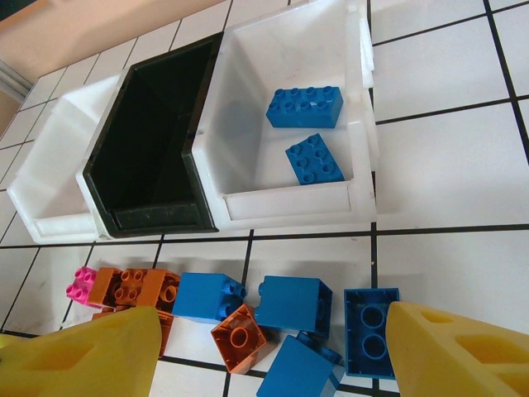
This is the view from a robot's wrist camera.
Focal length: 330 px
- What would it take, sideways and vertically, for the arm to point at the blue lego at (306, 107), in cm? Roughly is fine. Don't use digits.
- three centimetres to the right; two centimetres up
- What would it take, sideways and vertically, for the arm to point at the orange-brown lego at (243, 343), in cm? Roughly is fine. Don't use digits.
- two centimetres to the left; eleven centimetres down
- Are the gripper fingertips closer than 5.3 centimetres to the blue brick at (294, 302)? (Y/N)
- N
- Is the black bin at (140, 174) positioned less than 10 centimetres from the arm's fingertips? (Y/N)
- N
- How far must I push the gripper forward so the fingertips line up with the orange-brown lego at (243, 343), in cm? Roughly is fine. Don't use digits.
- eight centimetres
